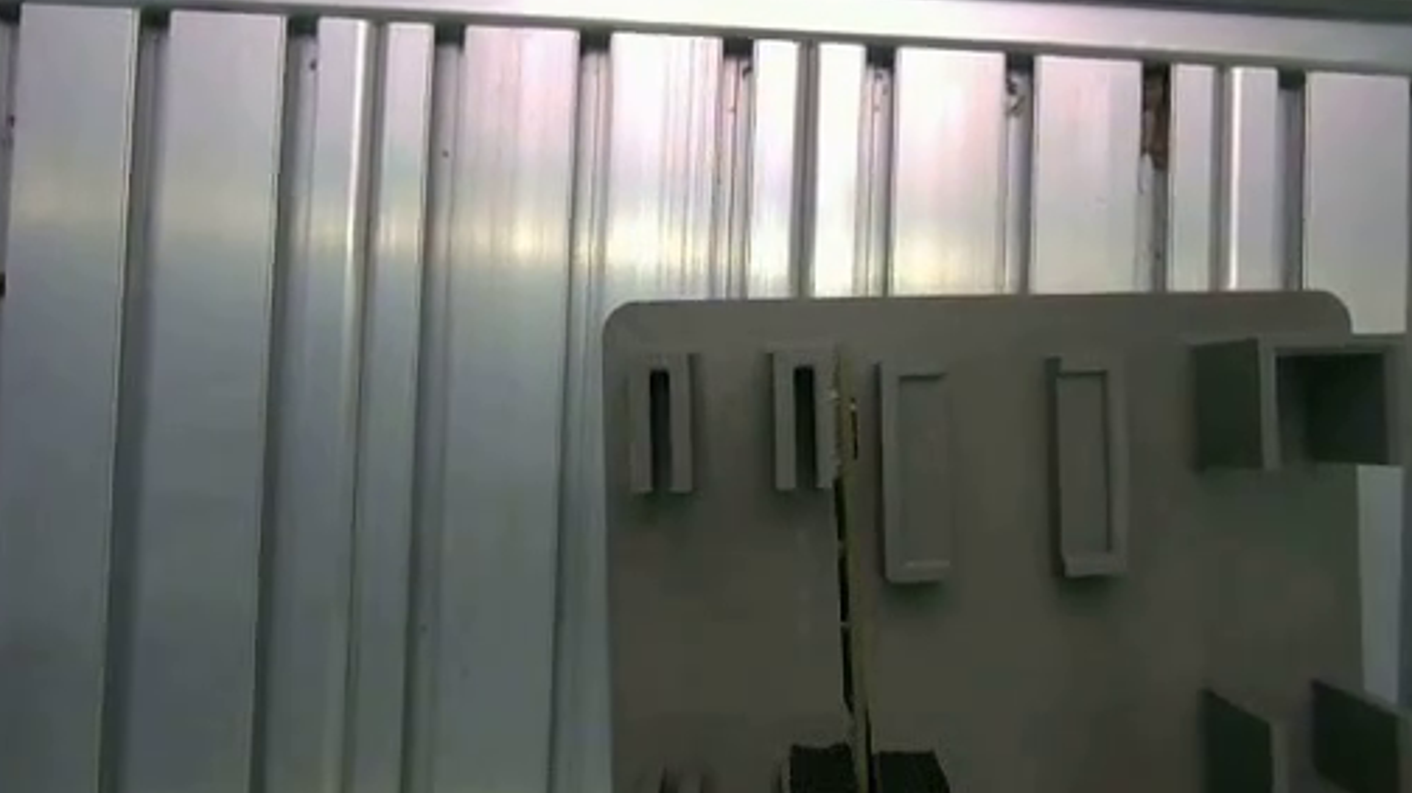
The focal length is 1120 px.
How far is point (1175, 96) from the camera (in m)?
0.315
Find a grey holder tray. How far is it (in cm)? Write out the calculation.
Pixel: (1108, 494)
Opposite edges: (612, 626), (1360, 613)
Size in pixels = √((1360 − 612)² + (626 − 613)²) = 748 px
Real size ≈ 20.4 cm
Depth = focal length × real size / size in pixels = 1120 × 20.4 / 748 = 30.5 cm
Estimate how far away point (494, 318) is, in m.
0.303
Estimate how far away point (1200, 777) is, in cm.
29.8
